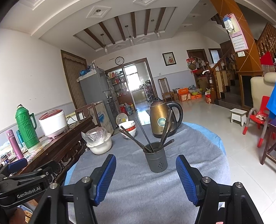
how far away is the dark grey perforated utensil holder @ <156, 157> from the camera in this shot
about 0.39 m
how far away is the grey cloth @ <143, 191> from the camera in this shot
about 0.34 m
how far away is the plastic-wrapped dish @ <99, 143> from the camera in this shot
about 0.68 m
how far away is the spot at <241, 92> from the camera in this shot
about 1.58 m
